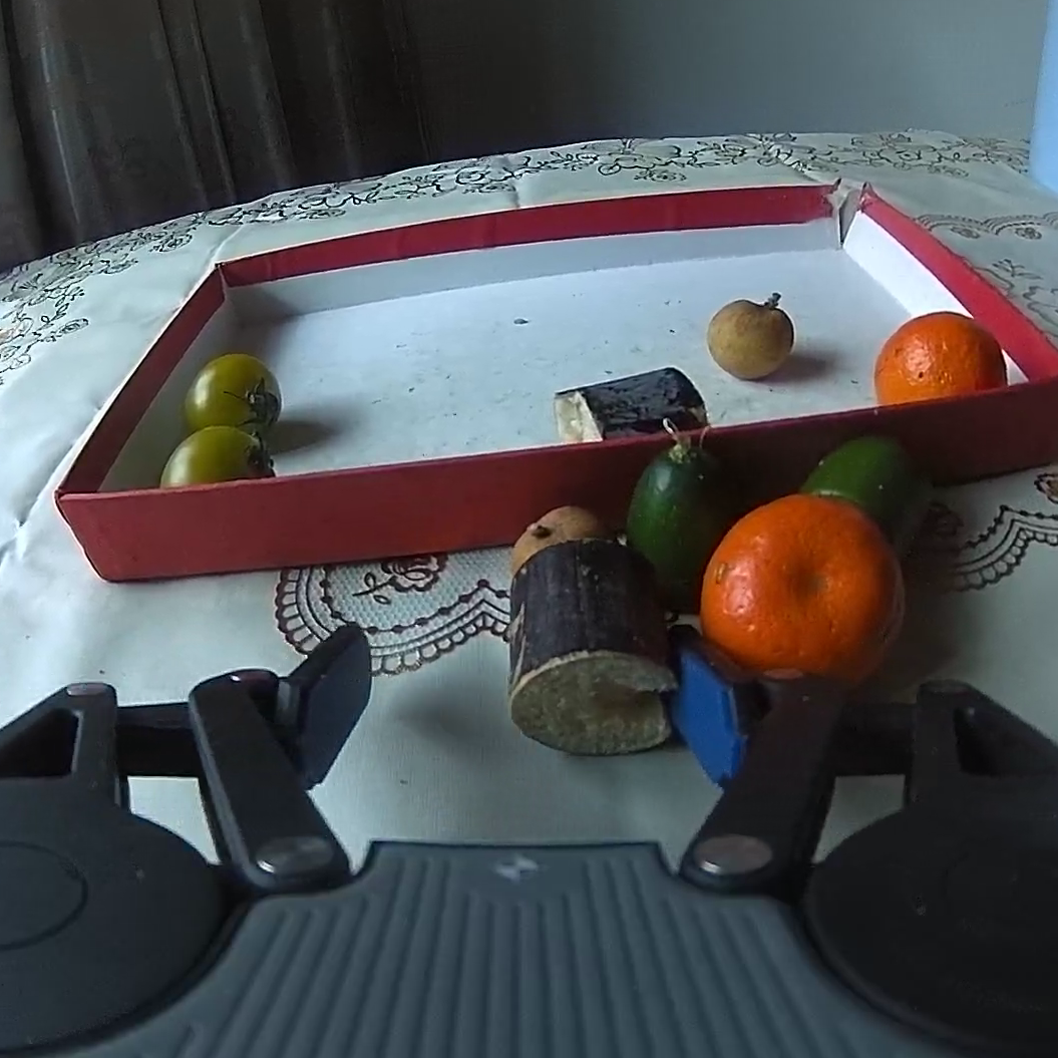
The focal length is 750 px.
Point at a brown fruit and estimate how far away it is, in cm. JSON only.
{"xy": [750, 338], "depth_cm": 24.2}
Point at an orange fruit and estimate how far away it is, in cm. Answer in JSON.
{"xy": [800, 583], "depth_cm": 13.7}
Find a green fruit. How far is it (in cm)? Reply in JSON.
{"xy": [873, 473], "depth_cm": 16.3}
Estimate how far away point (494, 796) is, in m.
0.141
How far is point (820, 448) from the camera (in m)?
0.177
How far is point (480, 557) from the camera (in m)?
0.200
